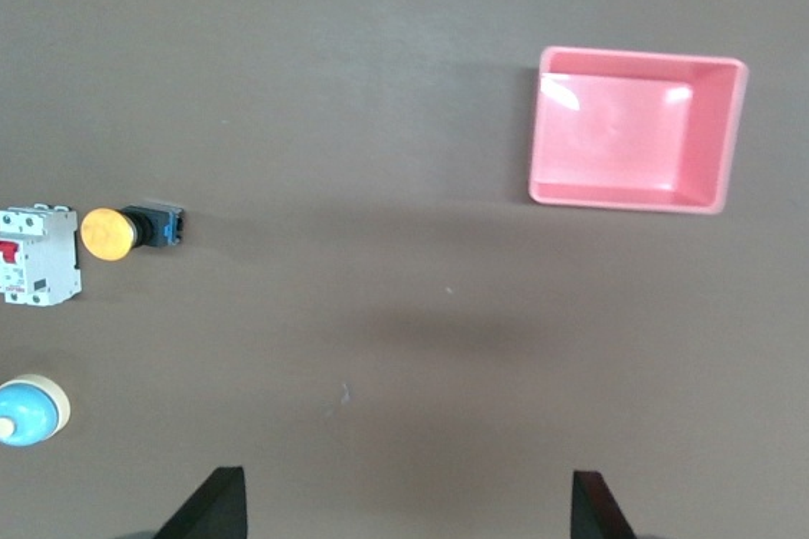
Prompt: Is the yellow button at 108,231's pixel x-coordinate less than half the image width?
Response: yes

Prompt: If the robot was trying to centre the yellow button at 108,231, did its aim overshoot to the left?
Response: no

